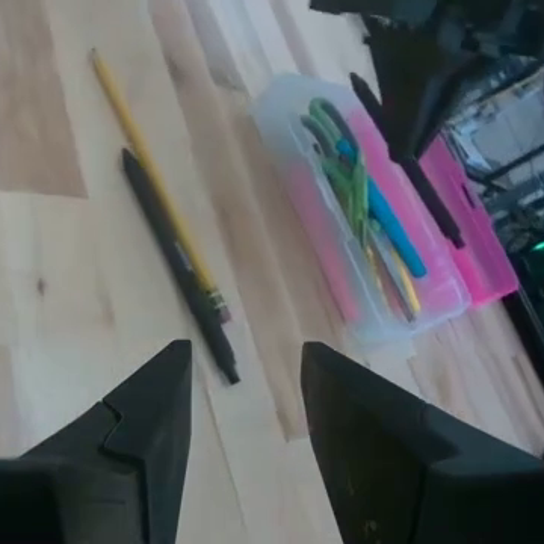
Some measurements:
Straight-line range from the fingertips to the black pen at pixel (x=162, y=227): eighteen centimetres.
To be in line with the yellow pencil at pixel (x=105, y=76), the fingertips should slide seven centimetres left.
In the camera picture, the vertical way to aim at the yellow pencil at pixel (x=105, y=76) is up.
The along-axis distance from the fingertips to the yellow pencil at pixel (x=105, y=76) works out to twenty-three centimetres.
